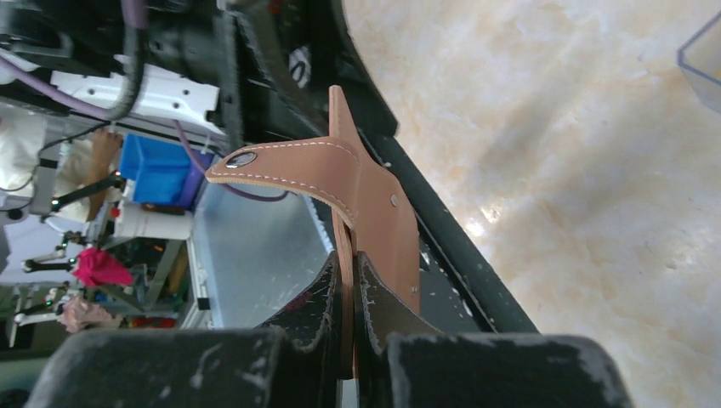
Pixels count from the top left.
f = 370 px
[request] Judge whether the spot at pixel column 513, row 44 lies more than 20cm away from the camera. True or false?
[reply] true
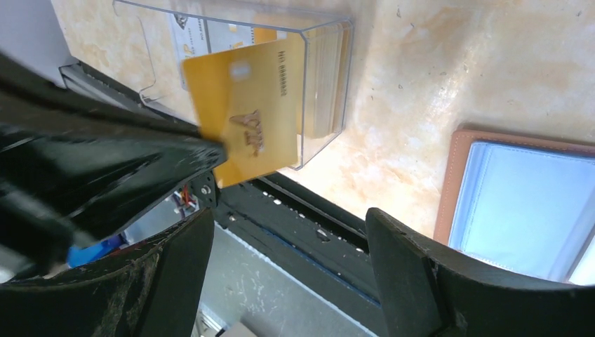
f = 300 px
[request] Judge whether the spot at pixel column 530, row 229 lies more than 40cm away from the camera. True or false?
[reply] false
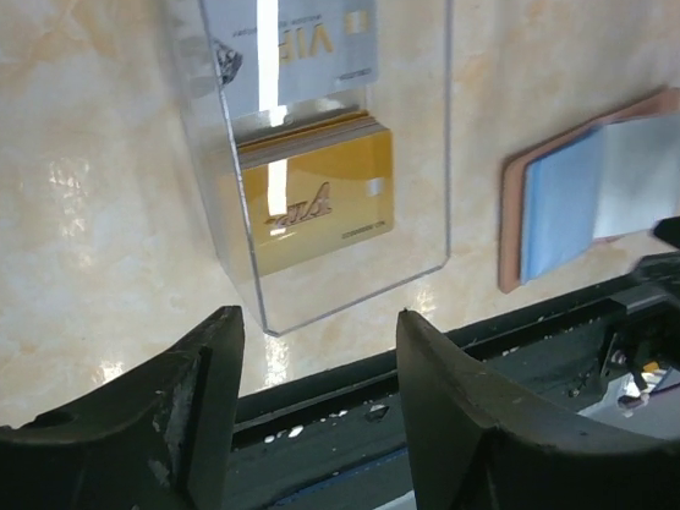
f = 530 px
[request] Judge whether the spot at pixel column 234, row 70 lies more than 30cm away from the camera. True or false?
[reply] false
